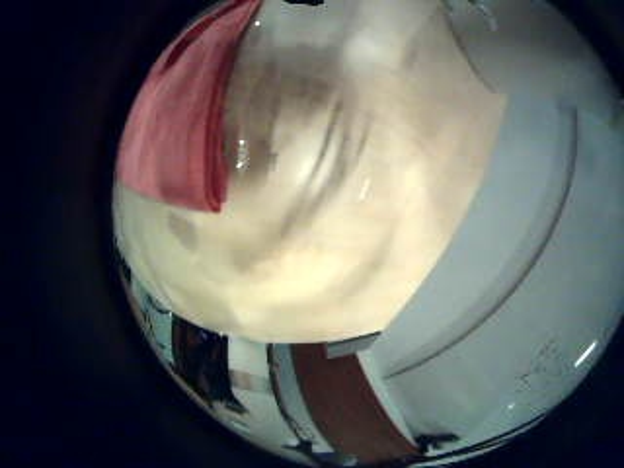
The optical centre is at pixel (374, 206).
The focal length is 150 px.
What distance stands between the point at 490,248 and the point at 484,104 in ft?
1.837

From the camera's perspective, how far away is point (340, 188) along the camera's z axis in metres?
0.119

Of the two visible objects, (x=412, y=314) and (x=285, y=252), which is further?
(x=412, y=314)

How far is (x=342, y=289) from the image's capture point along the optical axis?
17.5 centimetres

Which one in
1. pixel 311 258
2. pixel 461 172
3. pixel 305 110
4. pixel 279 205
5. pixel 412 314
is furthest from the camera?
pixel 412 314

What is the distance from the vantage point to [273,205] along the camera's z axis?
0.334 feet

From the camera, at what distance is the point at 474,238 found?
53.9cm

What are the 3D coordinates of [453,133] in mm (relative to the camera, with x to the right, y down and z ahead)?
(89, -81, 140)

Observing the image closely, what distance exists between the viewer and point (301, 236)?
0.122 m

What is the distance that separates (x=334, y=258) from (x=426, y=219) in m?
0.119

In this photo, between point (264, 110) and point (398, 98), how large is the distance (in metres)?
0.103

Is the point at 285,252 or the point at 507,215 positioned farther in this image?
the point at 507,215

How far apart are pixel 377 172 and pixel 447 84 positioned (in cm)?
12.1

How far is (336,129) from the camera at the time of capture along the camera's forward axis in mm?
98

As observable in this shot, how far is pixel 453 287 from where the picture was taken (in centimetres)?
57.8

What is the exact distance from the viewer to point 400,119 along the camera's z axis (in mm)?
113

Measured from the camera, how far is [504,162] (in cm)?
45.6

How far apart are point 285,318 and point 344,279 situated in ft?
0.403

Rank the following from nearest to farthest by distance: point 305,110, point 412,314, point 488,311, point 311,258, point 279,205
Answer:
point 305,110 → point 279,205 → point 311,258 → point 488,311 → point 412,314

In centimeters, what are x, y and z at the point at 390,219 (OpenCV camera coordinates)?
(1.8, 1.4, 15.5)

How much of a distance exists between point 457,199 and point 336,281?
19.6 cm

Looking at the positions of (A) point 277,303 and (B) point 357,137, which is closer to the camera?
(B) point 357,137

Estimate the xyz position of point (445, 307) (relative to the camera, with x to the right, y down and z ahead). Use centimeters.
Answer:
(35.3, 49.9, 58.5)
